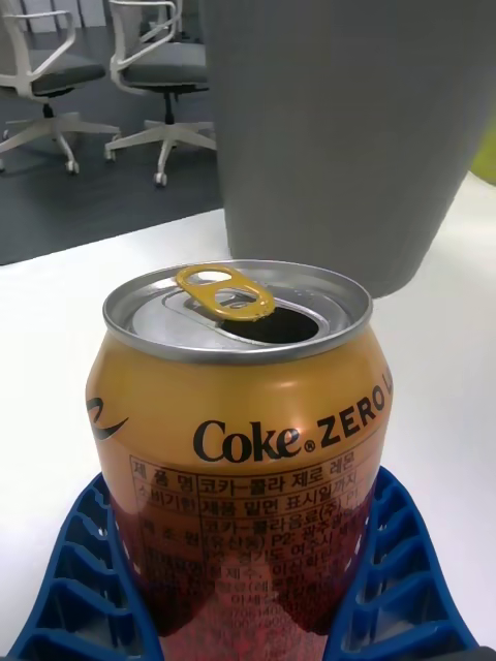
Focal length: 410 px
* **more distant of the gray bin at x=352, y=125 / the surface at x=17, y=143:** The surface at x=17, y=143
* **the surface at x=42, y=57 z-depth:** 1.9m
* **the surface at x=179, y=127 depth from viewpoint:** 2.2m
* **the surface at x=112, y=136 depth estimate:** 2.5m
